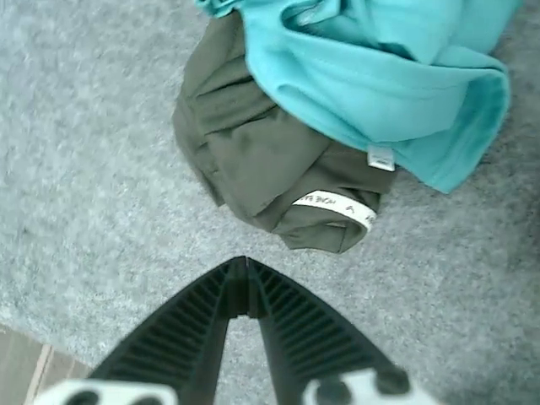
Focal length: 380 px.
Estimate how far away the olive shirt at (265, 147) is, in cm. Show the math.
True span ≈ 14.4 cm
Opposite edges: (185, 66), (358, 240)
Span in pixels = √((358 - 185)² + (240 - 66)²) = 245 px
Distance = focal length × true span / span in pixels = 380 × 14.4 / 245 = 22.3 cm
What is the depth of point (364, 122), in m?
0.187
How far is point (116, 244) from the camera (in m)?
0.263
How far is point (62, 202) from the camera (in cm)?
26.3
